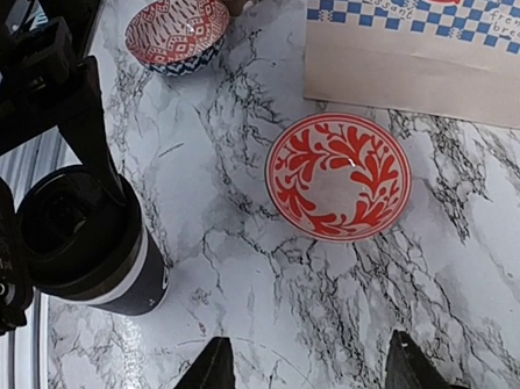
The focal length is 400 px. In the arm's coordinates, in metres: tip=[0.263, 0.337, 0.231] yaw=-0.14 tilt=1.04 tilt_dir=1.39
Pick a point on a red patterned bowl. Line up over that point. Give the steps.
Red patterned bowl: pixel (336, 170)
Going straight down, the gripper lands at: (291, 377)
Offset right in the image ~ 0.040 m
Offset up in the image ~ 0.176 m
Image right, in the arm's axes = (cos(yaw), sin(yaw)) = (cos(-0.14), sin(-0.14)) = (0.990, -0.140)
Image up, in the arm's axes = (-sin(yaw), cos(yaw)) = (0.140, 0.990)
Move = offset right * image right + offset up * image up = 0.040 * (0.990, -0.140) + 0.176 * (0.140, 0.990) = (0.064, 0.169) m
New position = tip + move = (0.263, 0.337) + (0.064, 0.169) = (0.327, 0.506) m
Length of the move = sqrt(0.064**2 + 0.169**2) = 0.181 m
Already lined up (within 0.02 m)? 0.181 >= 0.02, so no
